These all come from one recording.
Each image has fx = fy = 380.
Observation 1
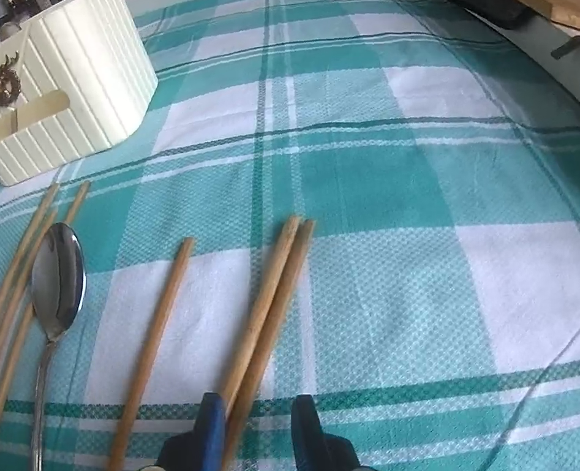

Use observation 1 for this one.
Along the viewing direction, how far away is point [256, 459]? Roughly 118 mm
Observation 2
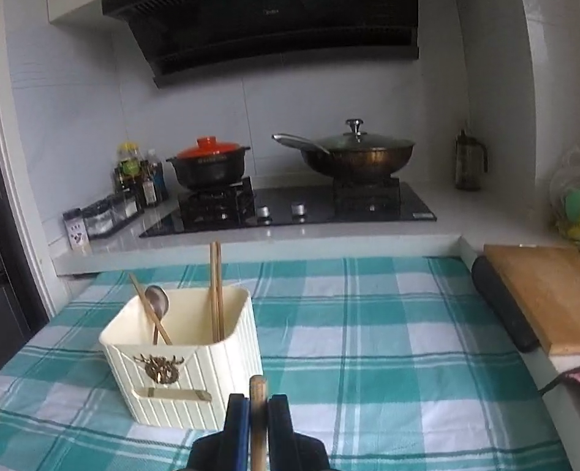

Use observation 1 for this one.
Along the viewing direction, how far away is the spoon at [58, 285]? Roughly 169 mm
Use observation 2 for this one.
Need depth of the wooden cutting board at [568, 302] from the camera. Roughly 426 mm
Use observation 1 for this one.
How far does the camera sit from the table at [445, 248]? Roughly 168 mm
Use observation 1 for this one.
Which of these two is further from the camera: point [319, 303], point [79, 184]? Point [79, 184]
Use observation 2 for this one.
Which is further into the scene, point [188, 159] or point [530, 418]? Point [188, 159]
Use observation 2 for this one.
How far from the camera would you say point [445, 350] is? Roughly 488 mm
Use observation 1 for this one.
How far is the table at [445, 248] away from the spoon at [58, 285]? Roughly 196 mm
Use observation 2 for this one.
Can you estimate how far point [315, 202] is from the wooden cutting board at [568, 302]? Roughly 749 mm
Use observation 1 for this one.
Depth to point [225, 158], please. Roughly 236 mm
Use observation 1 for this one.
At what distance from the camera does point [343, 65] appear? Roughly 304 mm
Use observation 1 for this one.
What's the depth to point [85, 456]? Roughly 123 mm
